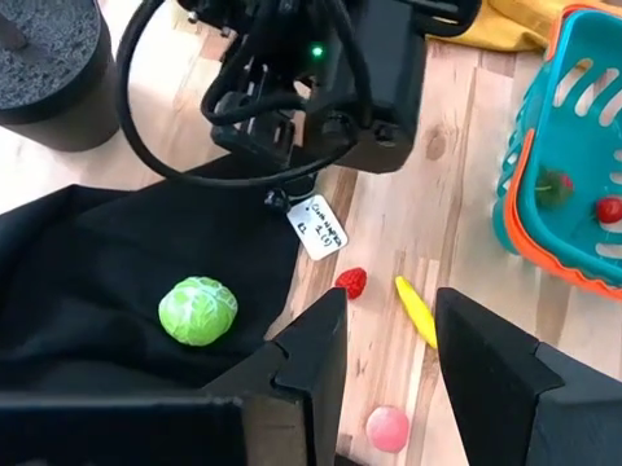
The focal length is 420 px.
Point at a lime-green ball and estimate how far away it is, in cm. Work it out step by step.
Pixel: (197, 306)
Edge pixels: (172, 336), (223, 286)
Size in pixels = sqrt((223 - 172)^2 + (336 - 286)^2) = 71 px
Physical size: about 4.8 cm
Distance from the camera = focal length * physical size / size in pixels = 420 * 4.8 / 71 = 28.4 cm
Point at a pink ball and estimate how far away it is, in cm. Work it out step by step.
Pixel: (388, 425)
Edge pixels: (367, 429), (408, 429)
Size in pixels = 408 - 367 = 41 px
Physical size: about 3.1 cm
Distance from the camera = focal length * physical size / size in pixels = 420 * 3.1 / 41 = 31.8 cm
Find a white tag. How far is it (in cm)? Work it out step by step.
Pixel: (312, 219)
Edge pixels: (303, 202), (331, 252)
Size in pixels = sqrt((331 - 303)^2 + (252 - 202)^2) = 57 px
Physical size: about 4.9 cm
Distance from the camera = focal length * physical size / size in pixels = 420 * 4.9 / 57 = 36.1 cm
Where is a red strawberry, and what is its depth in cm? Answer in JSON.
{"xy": [350, 277], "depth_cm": 34.1}
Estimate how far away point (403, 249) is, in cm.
37.0
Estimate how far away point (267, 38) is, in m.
0.254
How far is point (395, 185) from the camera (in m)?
0.384
